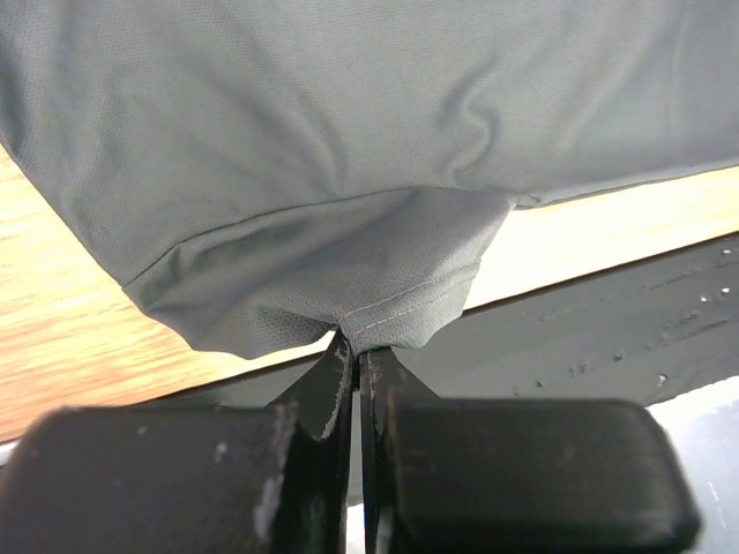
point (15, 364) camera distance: 20.3 cm
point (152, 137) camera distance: 19.3 cm
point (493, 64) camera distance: 21.5 cm
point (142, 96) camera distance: 18.6 cm
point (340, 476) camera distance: 4.9 cm
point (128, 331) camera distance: 21.2 cm
